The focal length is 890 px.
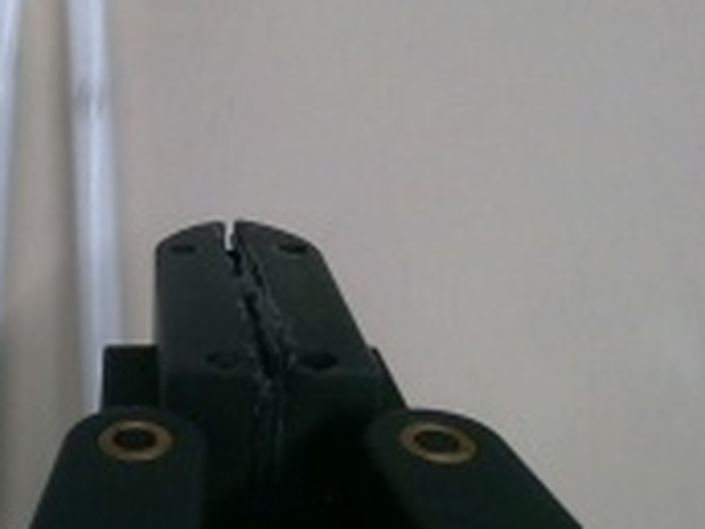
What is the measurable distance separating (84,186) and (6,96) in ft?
0.08

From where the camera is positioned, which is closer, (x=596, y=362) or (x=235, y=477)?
(x=235, y=477)

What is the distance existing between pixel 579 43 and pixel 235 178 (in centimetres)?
8.1

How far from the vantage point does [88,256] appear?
145 mm

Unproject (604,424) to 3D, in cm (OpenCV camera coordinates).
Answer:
(4.1, 2.7, 16.2)

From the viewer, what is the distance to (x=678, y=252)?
7.13 inches

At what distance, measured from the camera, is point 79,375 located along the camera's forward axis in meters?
0.14

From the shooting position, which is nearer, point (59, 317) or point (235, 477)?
point (235, 477)

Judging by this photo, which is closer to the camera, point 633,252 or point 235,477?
point 235,477

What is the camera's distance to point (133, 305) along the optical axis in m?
0.14

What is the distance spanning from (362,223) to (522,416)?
4.2 centimetres

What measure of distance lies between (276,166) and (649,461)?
0.262ft

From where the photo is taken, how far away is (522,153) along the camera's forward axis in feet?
0.59

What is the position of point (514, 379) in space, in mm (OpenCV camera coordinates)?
(26, 19, 161)

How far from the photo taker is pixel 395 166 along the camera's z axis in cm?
17.1

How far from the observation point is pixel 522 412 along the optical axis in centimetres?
15.9

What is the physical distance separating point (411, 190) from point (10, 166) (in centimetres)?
7.3

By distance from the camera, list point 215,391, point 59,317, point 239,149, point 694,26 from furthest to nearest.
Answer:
point 694,26
point 239,149
point 59,317
point 215,391

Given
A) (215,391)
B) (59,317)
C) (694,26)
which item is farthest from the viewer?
(694,26)

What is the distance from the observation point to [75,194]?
14.9cm

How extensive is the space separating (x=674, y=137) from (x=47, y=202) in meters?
0.12

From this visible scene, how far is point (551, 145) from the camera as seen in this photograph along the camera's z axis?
183mm

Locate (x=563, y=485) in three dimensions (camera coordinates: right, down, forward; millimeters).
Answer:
(33, 36, 156)
